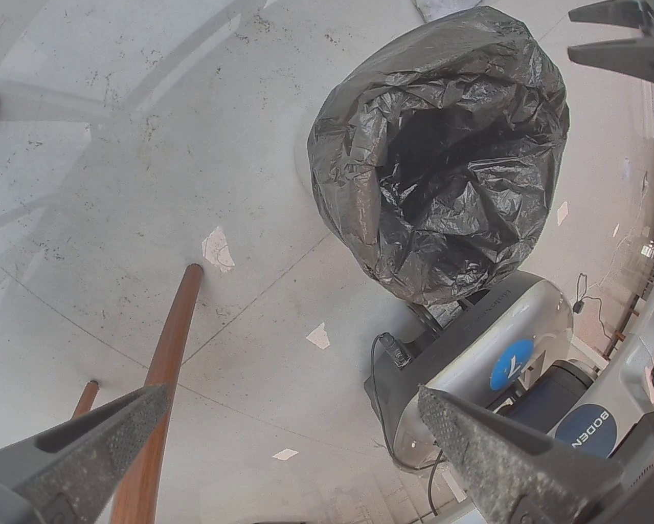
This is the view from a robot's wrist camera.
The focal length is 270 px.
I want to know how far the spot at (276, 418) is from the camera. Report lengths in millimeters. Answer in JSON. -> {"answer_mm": 633}
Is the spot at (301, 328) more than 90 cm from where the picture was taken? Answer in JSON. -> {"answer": false}
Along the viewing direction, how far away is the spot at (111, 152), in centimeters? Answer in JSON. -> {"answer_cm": 27}
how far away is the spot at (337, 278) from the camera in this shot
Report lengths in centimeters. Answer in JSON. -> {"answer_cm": 50}
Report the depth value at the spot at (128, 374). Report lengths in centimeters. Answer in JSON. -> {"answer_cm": 42}
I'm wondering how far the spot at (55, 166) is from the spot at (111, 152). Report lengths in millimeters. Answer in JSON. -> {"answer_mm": 94}
